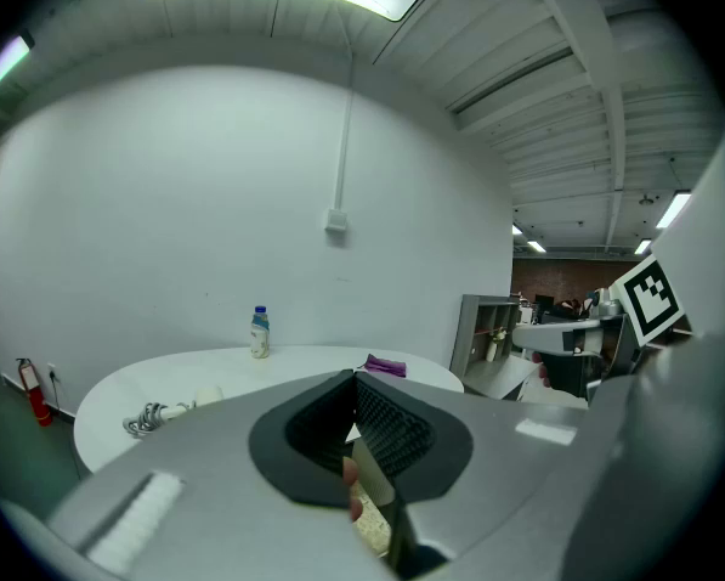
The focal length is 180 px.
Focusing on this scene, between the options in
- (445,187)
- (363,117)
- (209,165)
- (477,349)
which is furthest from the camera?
(477,349)

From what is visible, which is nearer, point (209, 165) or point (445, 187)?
point (209, 165)

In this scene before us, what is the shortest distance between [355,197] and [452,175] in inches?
34.63

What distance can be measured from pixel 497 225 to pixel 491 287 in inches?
24.17

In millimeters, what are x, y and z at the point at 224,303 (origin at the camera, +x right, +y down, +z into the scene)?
(-578, 58, 654)

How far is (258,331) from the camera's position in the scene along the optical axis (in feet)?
2.045

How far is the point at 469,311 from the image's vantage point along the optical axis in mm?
1266

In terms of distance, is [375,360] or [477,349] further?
[477,349]

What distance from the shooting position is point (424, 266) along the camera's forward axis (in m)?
1.104

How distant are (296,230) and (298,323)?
424 mm

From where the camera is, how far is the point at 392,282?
101.0 centimetres

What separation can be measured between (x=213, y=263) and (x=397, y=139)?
122.3 centimetres

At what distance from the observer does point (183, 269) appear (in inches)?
22.14

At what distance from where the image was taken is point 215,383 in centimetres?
43.0

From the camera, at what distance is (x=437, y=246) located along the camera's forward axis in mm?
1144

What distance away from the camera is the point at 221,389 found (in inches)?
16.27

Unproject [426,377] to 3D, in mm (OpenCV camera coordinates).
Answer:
(250, 336, 660)

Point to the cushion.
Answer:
[378,528]
